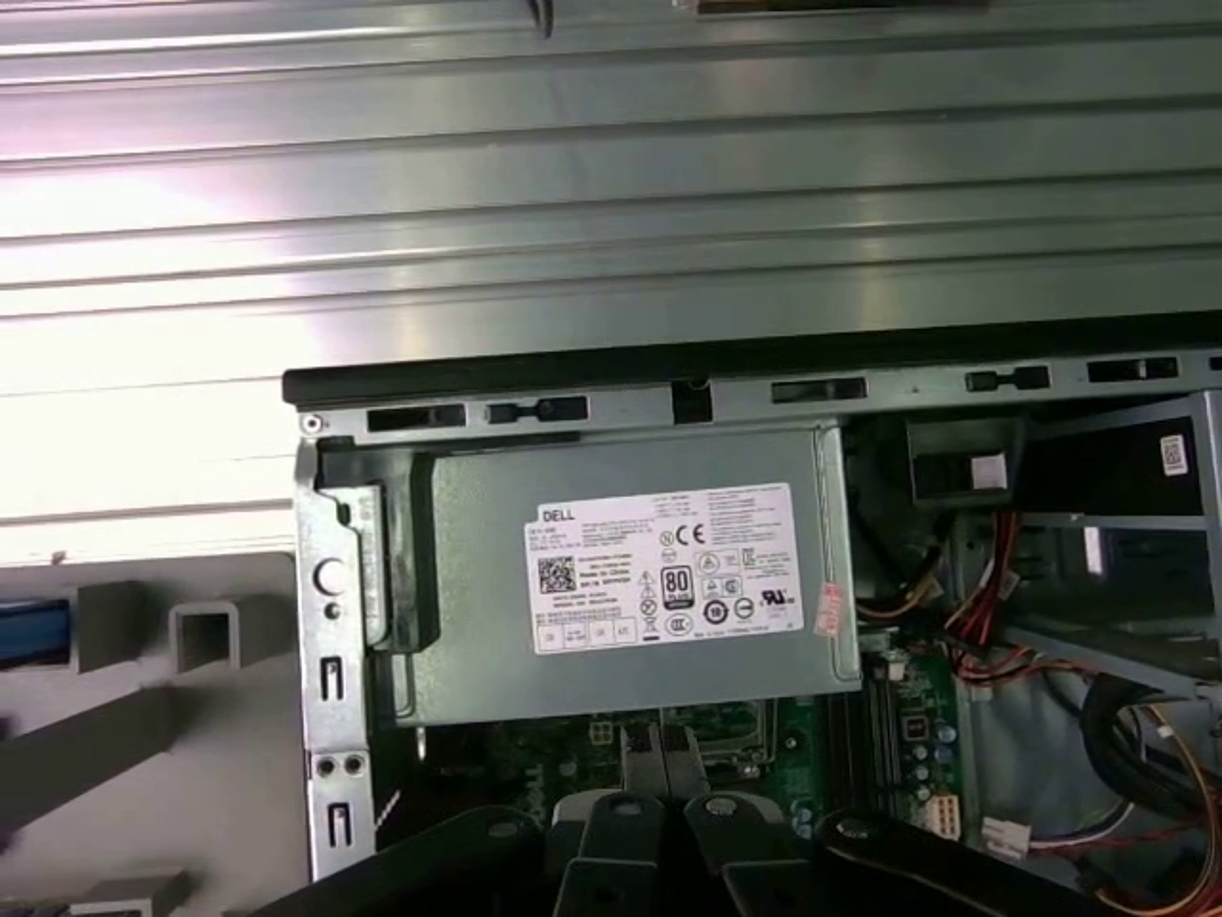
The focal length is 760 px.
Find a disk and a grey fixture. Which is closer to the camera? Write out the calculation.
Disk: pixel (29, 633), depth ≈ 30.2 cm
Grey fixture: pixel (201, 633), depth ≈ 33.7 cm
Comparison: 30.2 < 33.7
Closer to the camera: disk
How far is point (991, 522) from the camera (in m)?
0.333
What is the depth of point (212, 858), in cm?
35.6
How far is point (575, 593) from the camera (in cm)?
21.5
